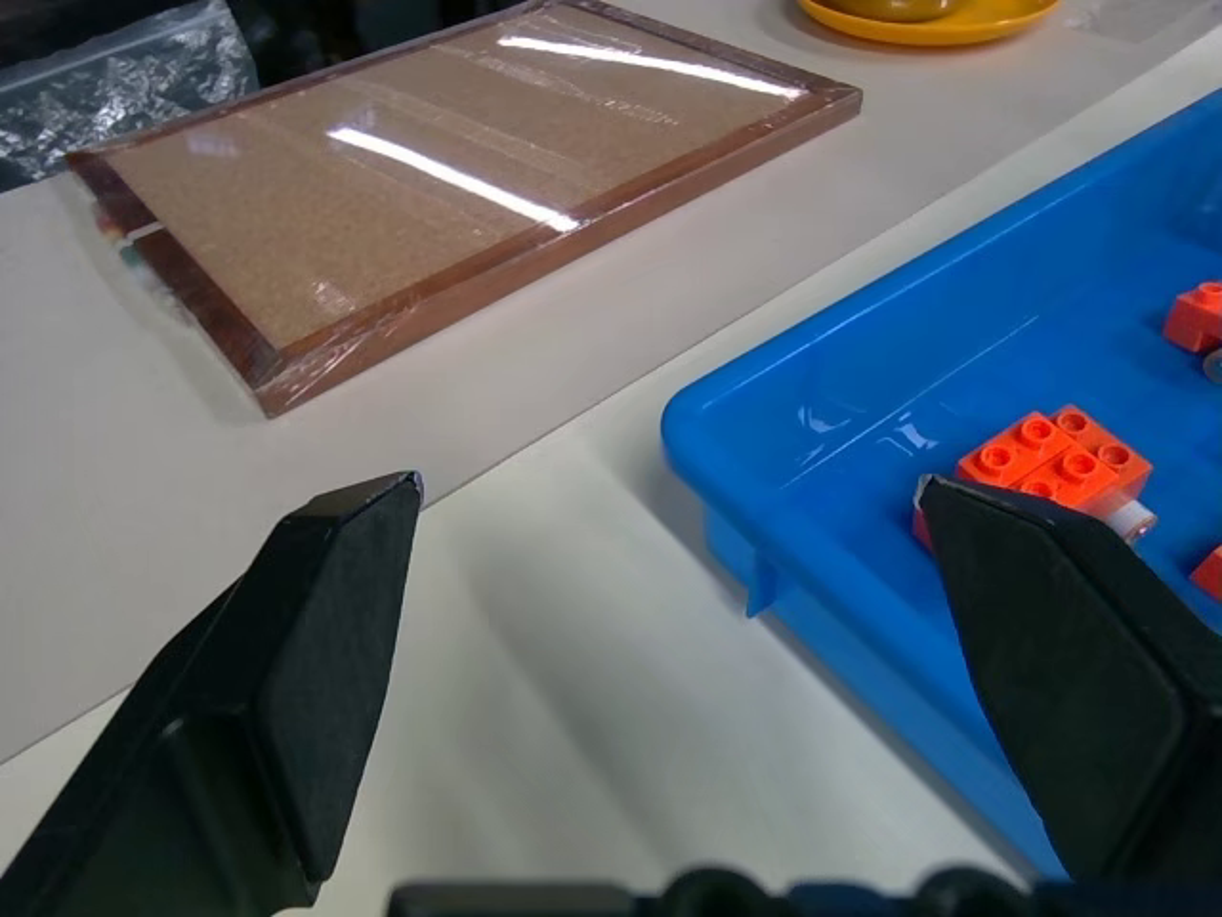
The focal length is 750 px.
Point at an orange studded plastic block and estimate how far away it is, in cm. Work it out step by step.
Location: (1033, 440)
Endpoints: (999, 433), (1026, 475)
Size in the image = √((1026 - 999)² + (475 - 433)²) = 50 px
Real size ≈ 1.5 cm
Distance = focal length × real size / size in the image = 750 × 1.5 / 50 = 22.5 cm
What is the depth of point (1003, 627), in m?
0.082
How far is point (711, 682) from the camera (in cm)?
20.7
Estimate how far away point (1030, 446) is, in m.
0.221
